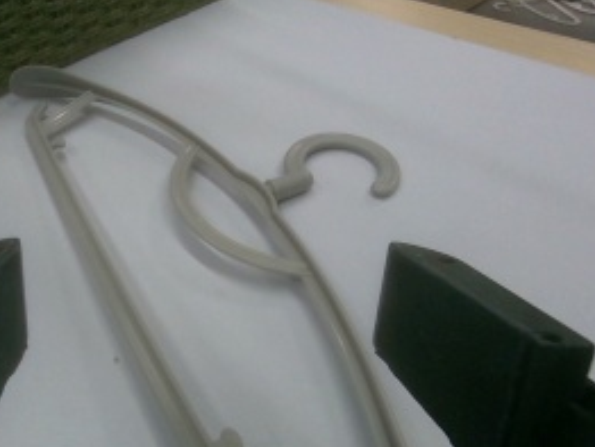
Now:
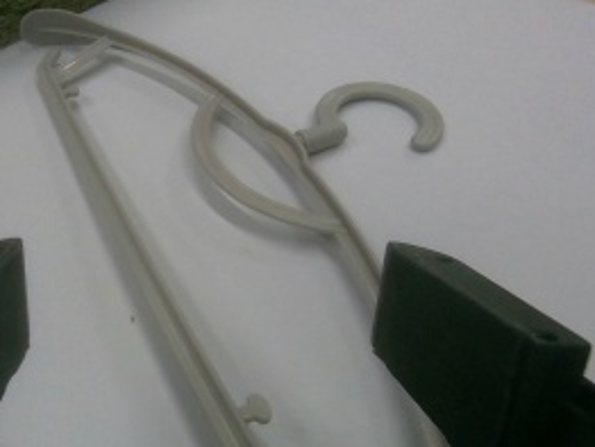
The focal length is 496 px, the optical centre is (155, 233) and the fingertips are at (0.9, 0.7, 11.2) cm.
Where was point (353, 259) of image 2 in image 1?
[319, 300]
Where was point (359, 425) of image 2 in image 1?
out of view
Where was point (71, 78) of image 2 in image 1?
[58, 129]
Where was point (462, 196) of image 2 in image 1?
[418, 239]
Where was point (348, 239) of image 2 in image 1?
[314, 281]
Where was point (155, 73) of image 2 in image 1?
[136, 125]
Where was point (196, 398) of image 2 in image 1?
[174, 434]
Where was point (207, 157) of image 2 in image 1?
[185, 205]
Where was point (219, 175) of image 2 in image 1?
[195, 222]
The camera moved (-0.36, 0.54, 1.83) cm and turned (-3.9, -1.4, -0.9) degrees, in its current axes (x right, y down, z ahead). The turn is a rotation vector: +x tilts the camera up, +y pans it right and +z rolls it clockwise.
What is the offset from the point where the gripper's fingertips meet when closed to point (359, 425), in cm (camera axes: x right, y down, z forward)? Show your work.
Match in image 1: out of view, so can't triangulate
Depth by eye: about 17.0 cm
Right of the camera = (x - centre x) * depth / focal length = (359 - 155) * 17.0 / 496 = 7.0 cm
Down from the camera = (y - centre y) * depth / focal length = (425 - 233) * 17.0 / 496 = 6.6 cm
From the fingertips = (right, down, depth) - fingertips = (7.0, 6.6, 17.0) - (0.9, 0.7, 11.2) = (6.1, 5.9, 5.8) cm
Would the fingertips close on that exact spot? no
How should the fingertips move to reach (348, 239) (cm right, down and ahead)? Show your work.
Match in image 1: (314, 281)
Lens distortion: small
Without the rotation = (314, 281) rotated by (3.9, 1.4, 0.9) degrees = (326, 250)
Parallax in x = 326 - 348 = -22 px
Pixels from centre = 326 - 155 = 171 px
Depth = (focal length * move right - pixels from centre * move ahead) / parallax = (496 * (-0.36) - 171 * 1.83) / (-22) = (-178.56 - 312.93) / (-22) = -491.49 / (-22) = 22.3 cm
Right of the camera = (x - centre x) * depth / focal length = (348 - 155) * 22.3 / 496 = 8.7 cm
Down from the camera = (y - centre y) * depth / focal length = (239 - 233) * 22.3 / 496 = 0.3 cm
From the fingertips = (right, down, depth) - fingertips = (8.7, 0.3, 22.3) - (0.9, 0.7, 11.2) = (7.8, -0.4, 11.1) cm
Would the fingertips close on that exact spot? no
